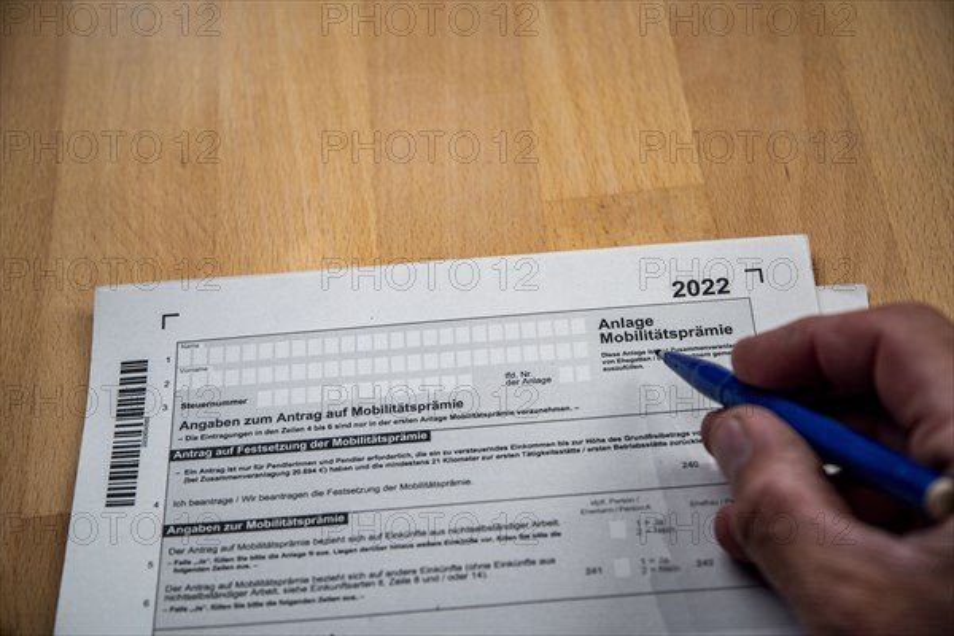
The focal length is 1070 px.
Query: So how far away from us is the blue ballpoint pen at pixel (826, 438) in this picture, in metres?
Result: 0.270 metres
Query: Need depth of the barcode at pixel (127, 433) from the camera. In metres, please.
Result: 0.329 metres
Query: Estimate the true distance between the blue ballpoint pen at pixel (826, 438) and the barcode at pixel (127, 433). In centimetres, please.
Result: 20.4 centimetres
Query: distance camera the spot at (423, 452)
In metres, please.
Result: 0.321 metres
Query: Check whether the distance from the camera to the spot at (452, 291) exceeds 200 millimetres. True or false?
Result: true
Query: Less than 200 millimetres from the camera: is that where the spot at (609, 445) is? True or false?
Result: false
